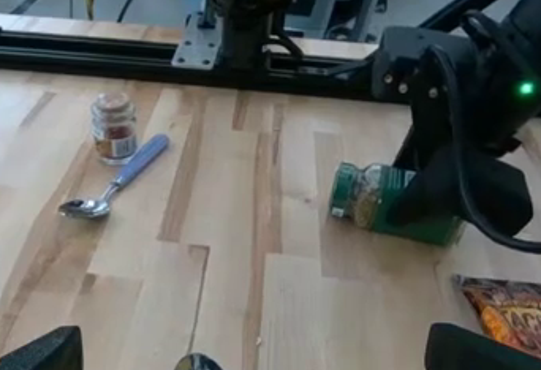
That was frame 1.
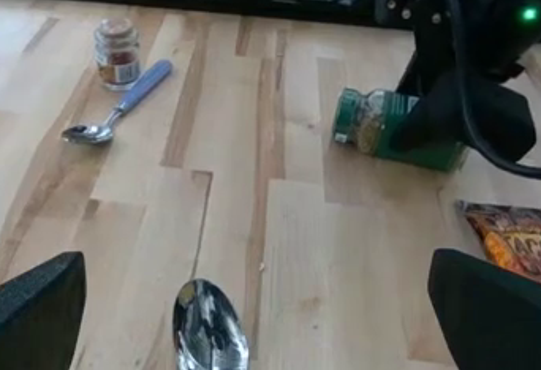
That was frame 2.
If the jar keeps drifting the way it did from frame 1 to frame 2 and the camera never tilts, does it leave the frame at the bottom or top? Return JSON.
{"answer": "top"}
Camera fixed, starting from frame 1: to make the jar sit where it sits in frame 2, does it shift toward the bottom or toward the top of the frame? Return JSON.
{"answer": "toward the top"}
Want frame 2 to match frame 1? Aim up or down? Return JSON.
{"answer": "up"}
